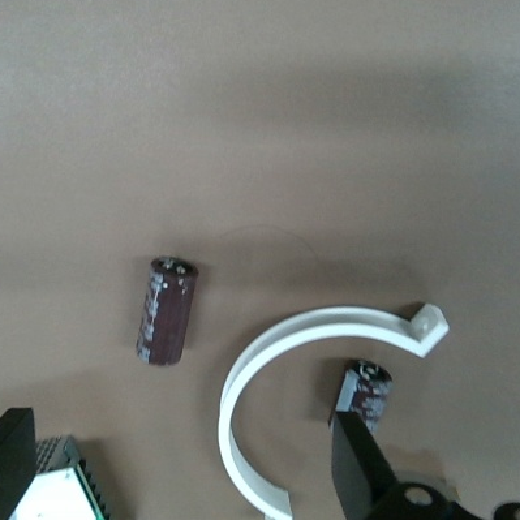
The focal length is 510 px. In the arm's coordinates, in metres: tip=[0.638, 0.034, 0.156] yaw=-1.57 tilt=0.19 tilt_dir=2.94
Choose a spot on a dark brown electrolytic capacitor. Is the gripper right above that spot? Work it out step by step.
Dark brown electrolytic capacitor: pixel (172, 283)
Going straight down, the gripper lands at: (208, 275)
Gap right in the picture ≈ -0.019 m
Gap up in the picture ≈ 0.005 m
Picture right, in the arm's axes = (cos(yaw), sin(yaw)) = (cos(-1.57), sin(-1.57)) = (0.001, -1.000)
Picture up, in the arm's axes = (-sin(yaw), cos(yaw)) = (1.000, 0.001)
Move = gap right * picture right + gap up * picture up = -0.019 * (0.001, -1.000) + 0.005 * (1.000, 0.001) = (0.005, 0.019) m
Target = tip + move = (0.638, 0.034) + (0.005, 0.019) = (0.643, 0.053) m
Length of the move = sqrt(0.005^2 + 0.019^2) = 0.01965 m
Lined up (within 0.02 m)? 0.01965 < 0.02, so yes
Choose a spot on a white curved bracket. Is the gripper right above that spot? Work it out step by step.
White curved bracket: pixel (417, 335)
Going straight down, the gripper lands at: (208, 275)
Gap right in the picture ≈ 0.129 m
Gap up in the picture ≈ -0.033 m
Picture right, in the arm's axes = (cos(yaw), sin(yaw)) = (cos(-1.57), sin(-1.57)) = (0.001, -1.000)
Picture up, in the arm's axes = (-sin(yaw), cos(yaw)) = (1.000, 0.001)
Move = gap right * picture right + gap up * picture up = 0.129 * (0.001, -1.000) + (-0.033) * (1.000, 0.001) = (-0.033, -0.129) m
Target = tip + move = (0.638, 0.034) + (-0.033, -0.129) = (0.605, -0.095) m
Length of the move = sqrt((-0.033)^2 + (-0.129)^2) = 0.133 m
Lined up (within 0.02 m)? 0.133 >= 0.02, so no
